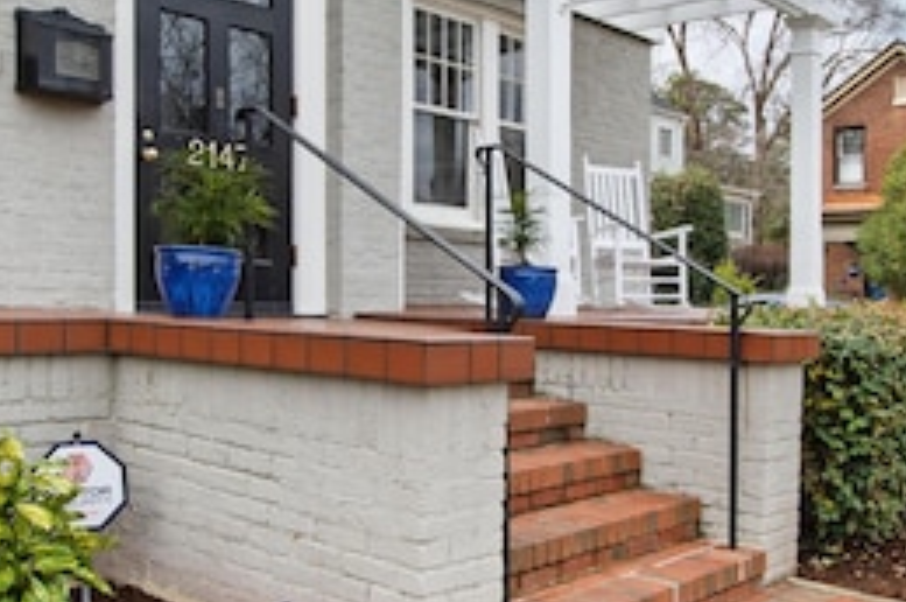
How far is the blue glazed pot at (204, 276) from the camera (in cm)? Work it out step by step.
Endpoints: (154, 275), (242, 275)
True size ≈ 33.5 cm
Size in pixels = 242 - 154 = 88 px
Focal length ≈ 1080 px
Depth = focal length * true size / size in pixels = 1080 * 33.5 / 88 = 411.1 cm
